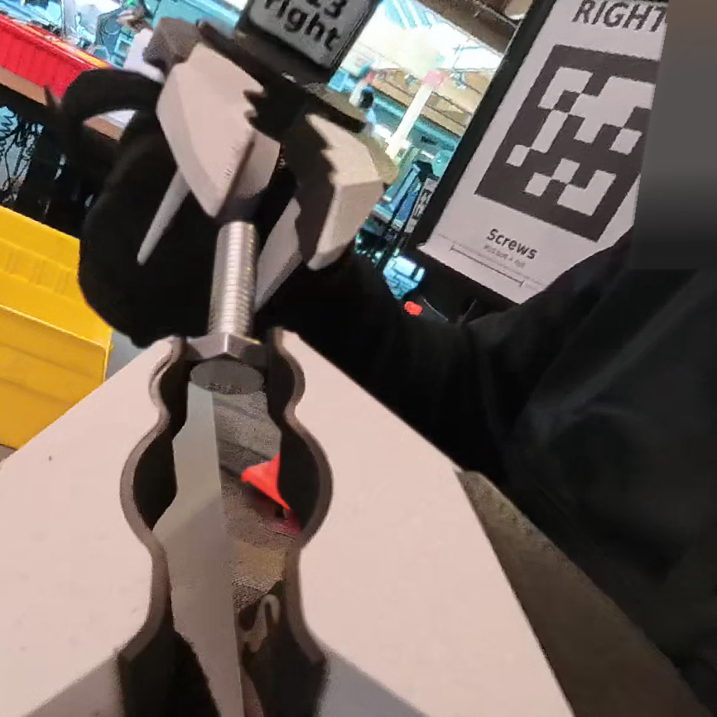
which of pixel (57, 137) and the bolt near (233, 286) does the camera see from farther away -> Pixel (57, 137).
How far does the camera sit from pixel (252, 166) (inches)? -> 9.0 in.
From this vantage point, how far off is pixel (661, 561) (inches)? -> 11.9 in.
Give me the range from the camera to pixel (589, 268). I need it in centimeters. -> 48.6 cm.
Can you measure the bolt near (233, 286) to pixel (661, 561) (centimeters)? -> 23.9 cm.
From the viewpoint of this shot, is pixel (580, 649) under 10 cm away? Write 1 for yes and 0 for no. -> 1
